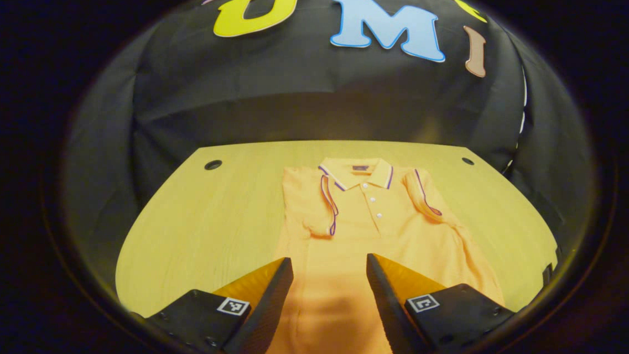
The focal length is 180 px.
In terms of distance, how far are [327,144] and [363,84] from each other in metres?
0.25

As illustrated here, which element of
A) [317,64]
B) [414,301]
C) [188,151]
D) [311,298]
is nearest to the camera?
[414,301]

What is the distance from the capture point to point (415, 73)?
1.365 feet

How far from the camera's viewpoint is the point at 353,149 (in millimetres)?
522

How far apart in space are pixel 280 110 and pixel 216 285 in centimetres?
53.3

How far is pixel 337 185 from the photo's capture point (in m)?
0.36

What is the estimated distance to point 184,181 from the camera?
1.267ft

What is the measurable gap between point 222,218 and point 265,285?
0.24 m

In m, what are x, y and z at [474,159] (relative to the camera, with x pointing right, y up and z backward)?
(0.646, 0.089, -0.495)

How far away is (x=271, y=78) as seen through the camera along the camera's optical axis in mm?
457

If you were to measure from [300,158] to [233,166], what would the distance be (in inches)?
7.44

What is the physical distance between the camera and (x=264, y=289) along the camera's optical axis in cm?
8.7

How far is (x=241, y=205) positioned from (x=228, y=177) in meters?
0.13

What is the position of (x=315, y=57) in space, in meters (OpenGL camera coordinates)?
(-0.008, 0.410, -0.422)

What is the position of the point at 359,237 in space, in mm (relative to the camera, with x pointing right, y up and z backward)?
(68, -105, -250)

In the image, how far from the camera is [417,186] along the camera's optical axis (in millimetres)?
316

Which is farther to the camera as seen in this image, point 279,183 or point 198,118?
point 198,118

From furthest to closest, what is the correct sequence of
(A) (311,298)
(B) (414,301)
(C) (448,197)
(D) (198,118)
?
(D) (198,118)
(C) (448,197)
(A) (311,298)
(B) (414,301)

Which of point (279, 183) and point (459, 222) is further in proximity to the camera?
point (279, 183)

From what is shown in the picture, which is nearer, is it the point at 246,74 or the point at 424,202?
the point at 424,202

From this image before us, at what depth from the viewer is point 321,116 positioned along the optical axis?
1.745ft

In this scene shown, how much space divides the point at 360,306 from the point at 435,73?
0.73 m

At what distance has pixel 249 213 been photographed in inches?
11.79
